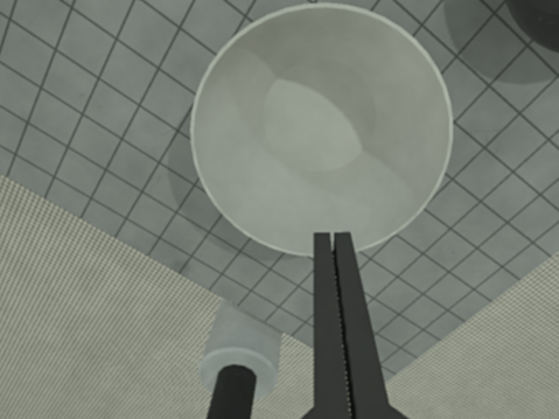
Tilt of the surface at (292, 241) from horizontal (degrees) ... 78
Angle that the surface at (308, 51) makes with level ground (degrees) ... 55
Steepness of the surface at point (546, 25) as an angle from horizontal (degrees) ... 55
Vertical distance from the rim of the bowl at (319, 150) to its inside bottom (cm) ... 7.3
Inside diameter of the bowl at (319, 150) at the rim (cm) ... 15.7
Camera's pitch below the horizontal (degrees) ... 61
